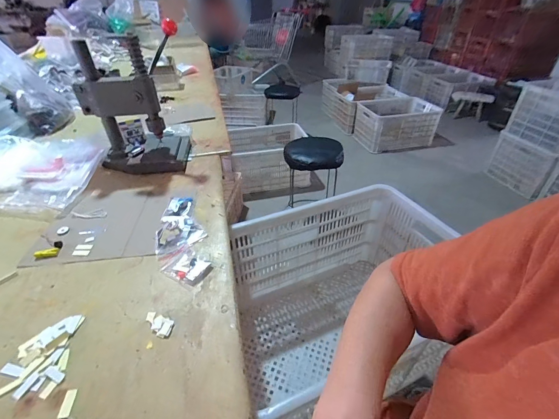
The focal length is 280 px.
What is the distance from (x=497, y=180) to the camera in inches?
82.53

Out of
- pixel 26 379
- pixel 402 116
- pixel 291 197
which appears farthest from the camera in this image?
pixel 402 116

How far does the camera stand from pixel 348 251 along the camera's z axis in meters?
0.971

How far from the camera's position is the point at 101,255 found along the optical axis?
1.665 ft

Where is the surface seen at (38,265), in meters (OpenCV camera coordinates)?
(-0.416, 0.097, 0.489)

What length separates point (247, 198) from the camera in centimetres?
196.8

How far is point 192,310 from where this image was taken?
1.371 ft

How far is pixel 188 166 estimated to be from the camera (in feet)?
2.522

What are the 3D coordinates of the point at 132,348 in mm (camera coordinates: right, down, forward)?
(-194, 183, 375)

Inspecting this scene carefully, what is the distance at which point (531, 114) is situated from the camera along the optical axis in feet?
6.094

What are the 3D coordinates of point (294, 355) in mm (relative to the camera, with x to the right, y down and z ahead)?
(40, 395, 766)

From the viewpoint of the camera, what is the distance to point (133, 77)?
2.177ft

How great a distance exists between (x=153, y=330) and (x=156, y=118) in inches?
21.65

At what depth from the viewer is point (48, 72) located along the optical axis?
1.355 meters

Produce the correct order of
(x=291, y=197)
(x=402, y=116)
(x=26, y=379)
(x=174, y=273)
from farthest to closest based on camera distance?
(x=402, y=116), (x=291, y=197), (x=174, y=273), (x=26, y=379)

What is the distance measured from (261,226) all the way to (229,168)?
3.521 feet

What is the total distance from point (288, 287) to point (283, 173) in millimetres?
1173

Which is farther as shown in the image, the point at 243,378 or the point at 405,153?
the point at 405,153

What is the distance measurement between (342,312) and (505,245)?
27.19 inches

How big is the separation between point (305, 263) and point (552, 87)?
2138mm

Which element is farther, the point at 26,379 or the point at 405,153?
the point at 405,153

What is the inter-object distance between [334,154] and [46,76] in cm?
141.6

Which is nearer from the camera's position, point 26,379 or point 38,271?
point 26,379
